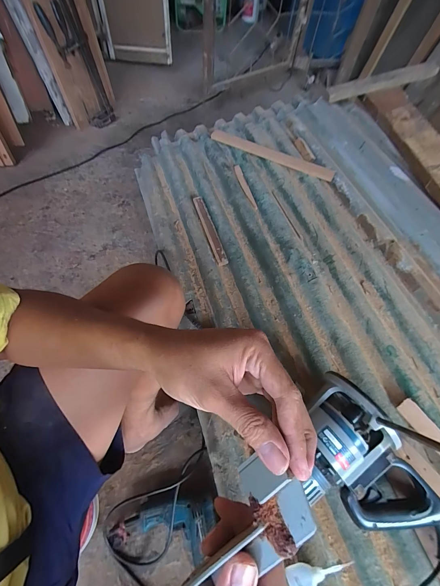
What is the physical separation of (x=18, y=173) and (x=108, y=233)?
25.29 inches

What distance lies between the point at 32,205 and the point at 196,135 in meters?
0.759

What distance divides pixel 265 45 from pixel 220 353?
2358 millimetres

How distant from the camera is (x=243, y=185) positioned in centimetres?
85.9

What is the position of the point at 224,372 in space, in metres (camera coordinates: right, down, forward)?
(0.003, 0.060, 0.196)

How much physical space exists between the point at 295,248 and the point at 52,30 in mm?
1725

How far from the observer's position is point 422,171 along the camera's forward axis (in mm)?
802

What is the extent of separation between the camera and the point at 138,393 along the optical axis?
0.486 m

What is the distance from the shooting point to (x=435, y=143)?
0.824 meters

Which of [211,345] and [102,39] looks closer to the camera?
[211,345]

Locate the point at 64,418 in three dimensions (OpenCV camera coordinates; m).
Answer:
(-0.212, 0.171, 0.356)

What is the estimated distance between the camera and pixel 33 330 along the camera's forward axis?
0.996ft

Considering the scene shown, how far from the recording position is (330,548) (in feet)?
1.500

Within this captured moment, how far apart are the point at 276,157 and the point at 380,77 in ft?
1.642

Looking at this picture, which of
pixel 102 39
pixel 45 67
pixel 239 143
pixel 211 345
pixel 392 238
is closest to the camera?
pixel 211 345

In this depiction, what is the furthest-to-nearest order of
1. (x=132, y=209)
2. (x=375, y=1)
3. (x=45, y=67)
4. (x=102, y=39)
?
(x=102, y=39)
(x=375, y=1)
(x=45, y=67)
(x=132, y=209)

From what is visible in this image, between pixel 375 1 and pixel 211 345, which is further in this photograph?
pixel 375 1

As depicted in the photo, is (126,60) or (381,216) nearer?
(381,216)

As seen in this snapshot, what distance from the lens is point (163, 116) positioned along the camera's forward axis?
1.575 metres

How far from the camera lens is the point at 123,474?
0.644 meters

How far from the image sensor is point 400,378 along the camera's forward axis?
0.583m

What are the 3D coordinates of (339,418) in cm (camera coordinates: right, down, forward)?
(20.0, 20.9, 43.4)

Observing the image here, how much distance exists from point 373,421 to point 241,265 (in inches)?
18.06
